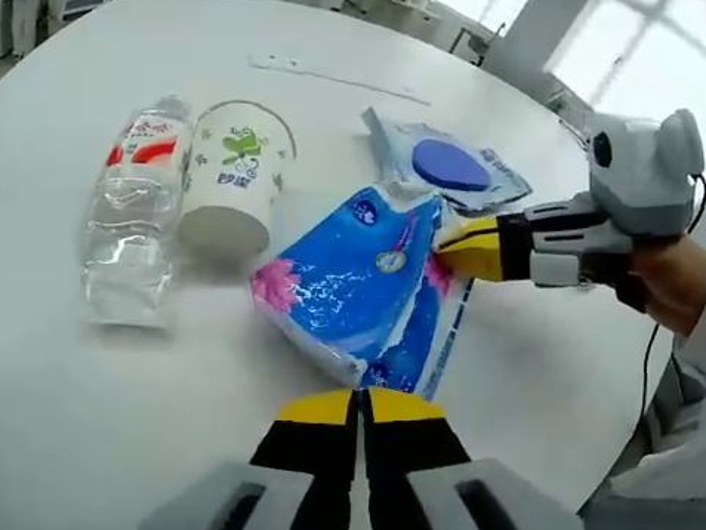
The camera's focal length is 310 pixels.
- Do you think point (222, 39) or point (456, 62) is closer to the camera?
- point (222, 39)
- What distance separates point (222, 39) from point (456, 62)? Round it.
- ~32 inches
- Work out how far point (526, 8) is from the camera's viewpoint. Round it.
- ~75 inches
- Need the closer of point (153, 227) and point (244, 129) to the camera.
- point (153, 227)
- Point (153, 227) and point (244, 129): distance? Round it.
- ~3 inches
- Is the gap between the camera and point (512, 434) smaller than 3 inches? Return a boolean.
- false
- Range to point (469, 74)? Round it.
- ~32 inches
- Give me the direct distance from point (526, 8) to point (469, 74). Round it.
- ~101 inches
